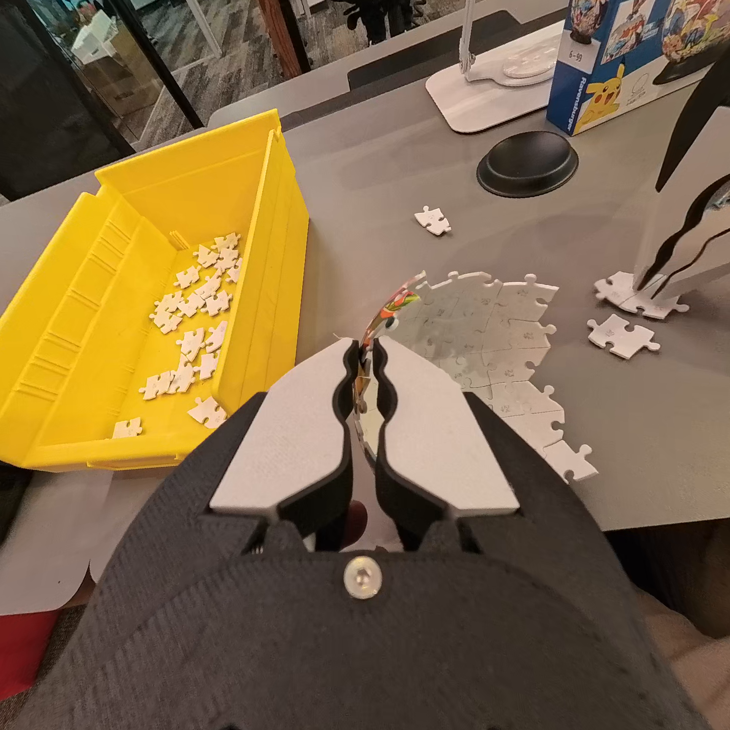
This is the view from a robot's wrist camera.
### which one closer to camera, the blue cardboard puzzle box at (616, 75) or the white flat stand at (474, 102)?
the blue cardboard puzzle box

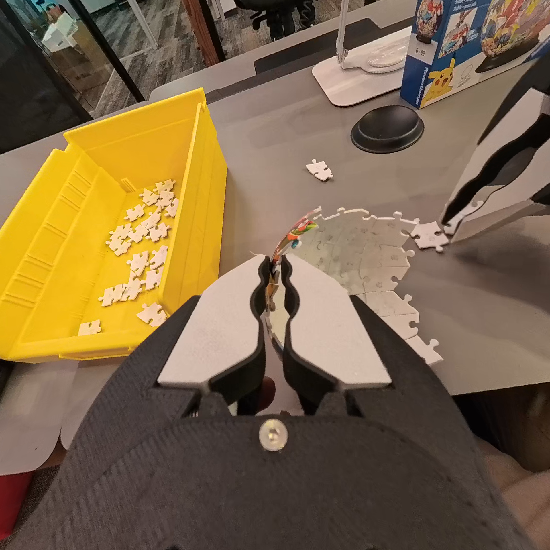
### which one closer to camera, the black dome at (387, 129) or the partly built puzzle ball at (357, 261)?
the partly built puzzle ball

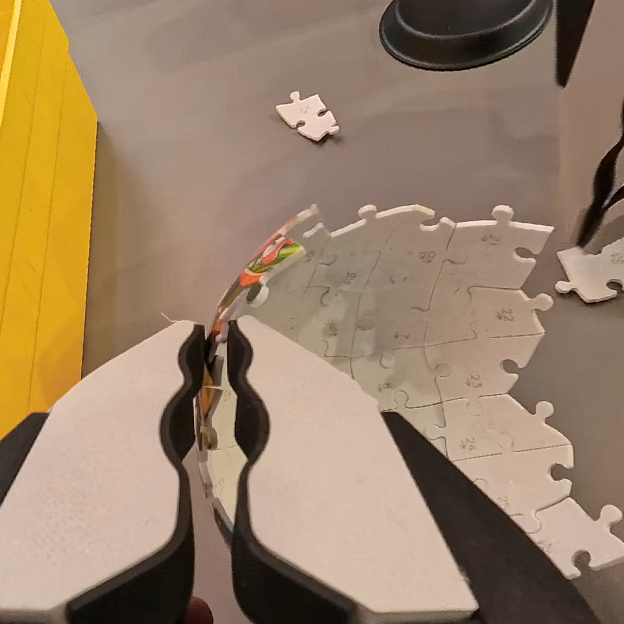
### which one closer to camera, the spot at pixel (105, 163) or the spot at pixel (215, 452)?
the spot at pixel (215, 452)

